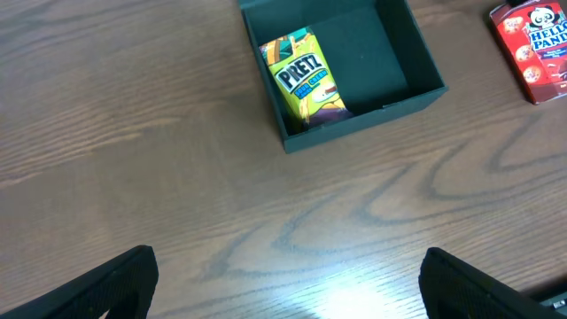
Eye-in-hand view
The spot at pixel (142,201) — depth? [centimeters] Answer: 40.3
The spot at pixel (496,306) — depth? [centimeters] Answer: 6.1
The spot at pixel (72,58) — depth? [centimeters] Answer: 44.8
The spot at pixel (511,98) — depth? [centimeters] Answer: 40.2
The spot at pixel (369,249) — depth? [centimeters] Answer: 37.7
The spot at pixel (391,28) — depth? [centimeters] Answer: 41.1
